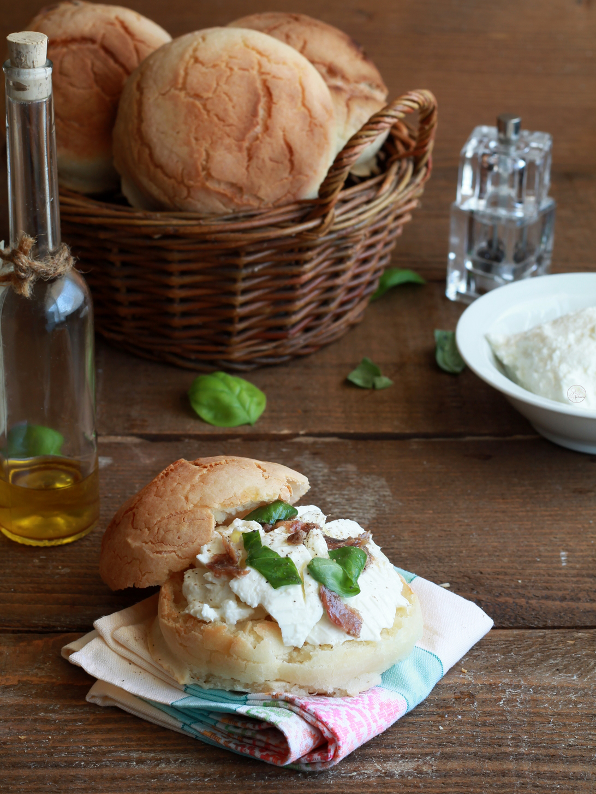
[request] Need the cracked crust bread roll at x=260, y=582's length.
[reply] 14.3 centimetres
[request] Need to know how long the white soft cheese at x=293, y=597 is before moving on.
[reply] 9.9 centimetres
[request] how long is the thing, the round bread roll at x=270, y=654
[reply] 11.3 centimetres
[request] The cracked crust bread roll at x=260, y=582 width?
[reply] 10.2 centimetres
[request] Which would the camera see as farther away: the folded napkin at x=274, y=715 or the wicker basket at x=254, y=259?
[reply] the wicker basket
